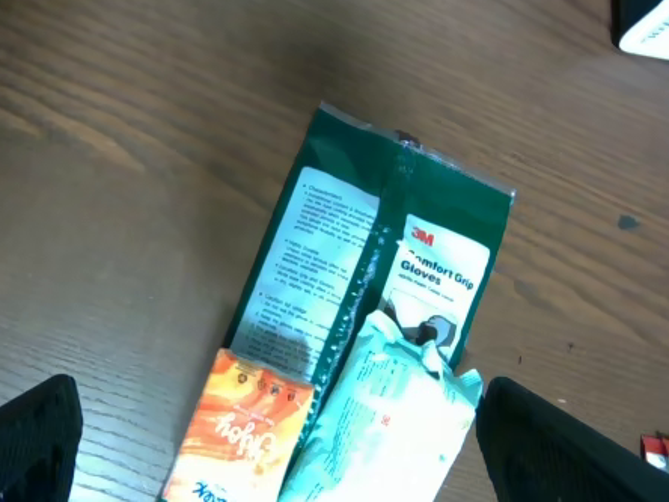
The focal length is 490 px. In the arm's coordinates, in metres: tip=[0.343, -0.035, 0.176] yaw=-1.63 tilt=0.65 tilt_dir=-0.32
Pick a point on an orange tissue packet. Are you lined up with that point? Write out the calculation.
Orange tissue packet: at (240, 440)
Where the gripper would land if lowered vertically: (209, 344)
Error right in the picture ≈ 0.014 m
Error up in the picture ≈ -0.042 m
Picture right, in the arm's axes = (cos(yaw), sin(yaw)) = (cos(-1.63), sin(-1.63)) = (-0.059, -0.998)
Picture up, in the arm's axes = (-sin(yaw), cos(yaw)) = (0.998, -0.059)
Move = error right · picture right + error up · picture up = 0.014 · (-0.059, -0.998) + (-0.042) · (0.998, -0.059) = (-0.043, -0.011) m
New position = tip + move = (0.343, -0.035) + (-0.043, -0.011) = (0.300, -0.046) m
Distance to move = √((-0.043)² + (-0.011)²) = 0.044 m
Lined up (within 0.02 m)? 0.044 ≥ 0.02, so no
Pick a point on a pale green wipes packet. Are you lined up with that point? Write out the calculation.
Pale green wipes packet: at (395, 421)
Where the gripper would land if lowered vertically: (209, 344)
Error right in the picture ≈ 0.092 m
Error up in the picture ≈ -0.036 m
Picture right, in the arm's axes = (cos(yaw), sin(yaw)) = (cos(-1.63), sin(-1.63)) = (-0.059, -0.998)
Picture up, in the arm's axes = (-sin(yaw), cos(yaw)) = (0.998, -0.059)
Move = error right · picture right + error up · picture up = 0.092 · (-0.059, -0.998) + (-0.036) · (0.998, -0.059) = (-0.041, -0.090) m
New position = tip + move = (0.343, -0.035) + (-0.041, -0.090) = (0.302, -0.125) m
Distance to move = √((-0.041)² + (-0.090)²) = 0.099 m
Lined up (within 0.02 m)? 0.099 ≥ 0.02, so no
